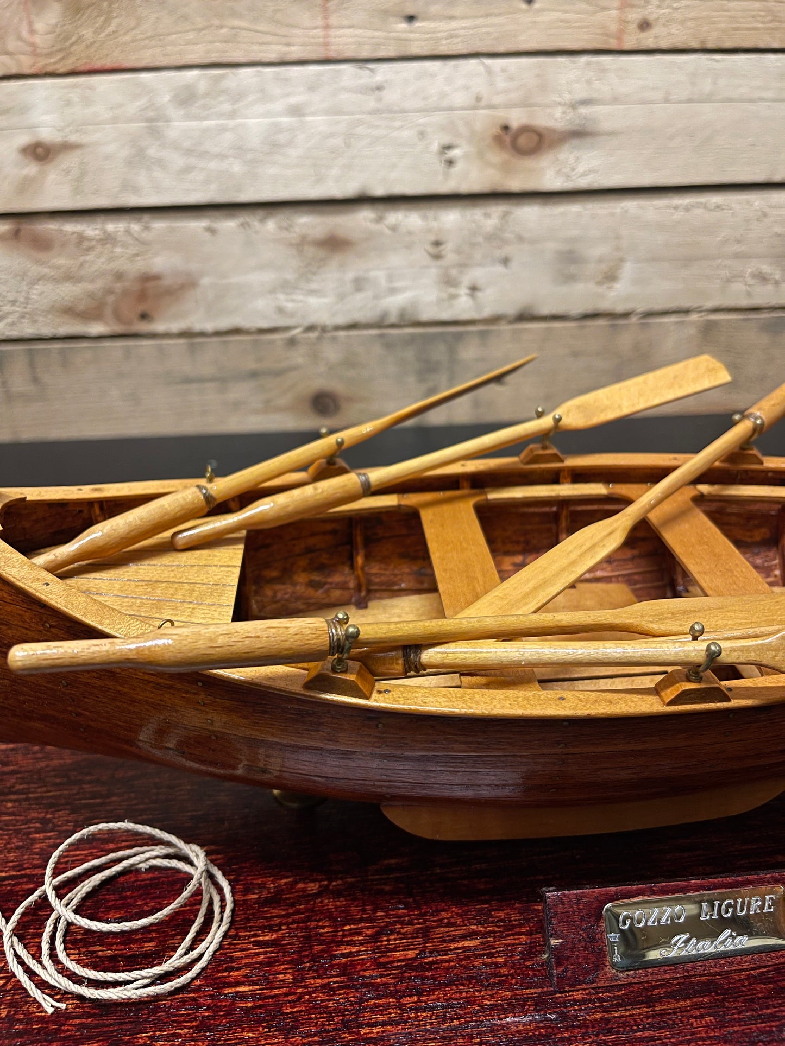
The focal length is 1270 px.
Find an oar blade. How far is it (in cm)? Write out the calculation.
Location: (551, 570)
Opposite edges: (458, 616), (624, 526)
Span in pixels = sqrt((624 - 458)^2 + (616 - 526)^2) = 189 px
Real span: about 5.6 cm
Distance = focal length * real span / span in pixels = 1270 * 5.6 / 189 = 37.6 cm
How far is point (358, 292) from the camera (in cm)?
48.4
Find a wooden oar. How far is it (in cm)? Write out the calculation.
Location: (485, 444)
Opposite edges: (171, 540), (724, 368)
Span in pixels = sqrt((724 - 171)^2 + (540 - 368)^2) = 579 px
Real span: about 19.6 cm
Distance = focal length * real span / span in pixels = 1270 * 19.6 / 579 = 43.0 cm
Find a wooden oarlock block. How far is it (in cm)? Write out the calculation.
Location: (690, 688)
Opposite edges: (654, 686), (729, 695)
Span in pixels = sqrt((729 - 654)^2 + (695 - 686)^2) = 76 px
Real span: about 2.0 cm
Distance = focal length * real span / span in pixels = 1270 * 2.0 / 76 = 33.4 cm
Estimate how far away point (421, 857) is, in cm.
37.5
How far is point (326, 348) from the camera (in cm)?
48.9
